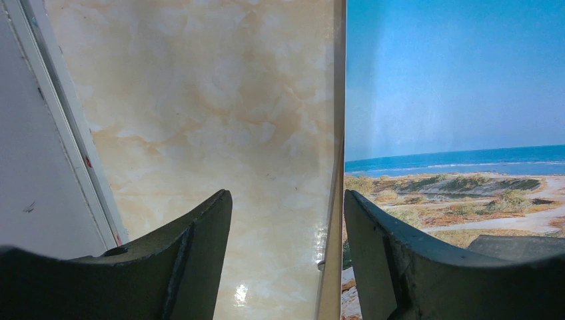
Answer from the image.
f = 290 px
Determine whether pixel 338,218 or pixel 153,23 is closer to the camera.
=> Pixel 153,23
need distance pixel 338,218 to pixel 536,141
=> 0.119 m
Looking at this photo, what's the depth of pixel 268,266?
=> 0.210 m
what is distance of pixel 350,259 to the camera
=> 0.198 m
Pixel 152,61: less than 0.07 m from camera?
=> No
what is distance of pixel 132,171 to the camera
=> 0.175 m
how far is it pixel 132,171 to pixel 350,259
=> 0.153 m
